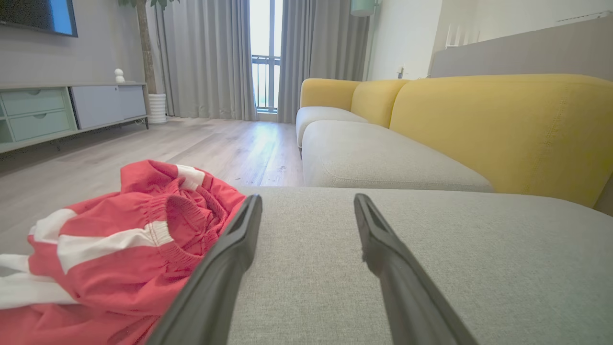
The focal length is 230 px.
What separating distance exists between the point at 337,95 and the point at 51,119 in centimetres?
252.8

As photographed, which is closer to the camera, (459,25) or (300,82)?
(459,25)

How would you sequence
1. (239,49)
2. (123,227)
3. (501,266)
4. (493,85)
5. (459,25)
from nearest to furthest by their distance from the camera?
(123,227)
(501,266)
(493,85)
(459,25)
(239,49)

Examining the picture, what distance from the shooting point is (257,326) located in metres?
0.199

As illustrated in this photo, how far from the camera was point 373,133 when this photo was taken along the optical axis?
120.4 centimetres

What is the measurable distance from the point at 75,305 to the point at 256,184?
1.256 m

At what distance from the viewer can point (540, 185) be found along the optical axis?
2.170 ft

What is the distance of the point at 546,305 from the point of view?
22.8 cm

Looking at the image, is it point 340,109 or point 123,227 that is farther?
point 340,109

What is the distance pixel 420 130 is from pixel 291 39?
2886 mm

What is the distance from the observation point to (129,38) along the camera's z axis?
2663 millimetres

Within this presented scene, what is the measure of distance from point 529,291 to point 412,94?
139.5 centimetres

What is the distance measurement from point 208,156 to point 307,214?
1702 millimetres

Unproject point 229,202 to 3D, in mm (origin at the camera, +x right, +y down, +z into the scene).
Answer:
(-101, 25, 307)

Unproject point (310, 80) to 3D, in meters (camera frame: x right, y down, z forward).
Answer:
(0.050, -1.225, 2.772)

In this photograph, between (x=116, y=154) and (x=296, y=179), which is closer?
(x=296, y=179)

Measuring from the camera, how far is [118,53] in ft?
8.229

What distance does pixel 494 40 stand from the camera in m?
1.166

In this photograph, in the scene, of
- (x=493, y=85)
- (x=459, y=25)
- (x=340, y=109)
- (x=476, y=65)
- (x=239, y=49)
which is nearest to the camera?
(x=493, y=85)

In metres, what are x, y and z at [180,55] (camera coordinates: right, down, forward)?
(-1.835, -1.856, 3.337)

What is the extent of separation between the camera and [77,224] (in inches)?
7.45

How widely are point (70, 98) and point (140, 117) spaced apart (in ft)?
2.794

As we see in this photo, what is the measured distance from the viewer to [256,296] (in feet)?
0.736
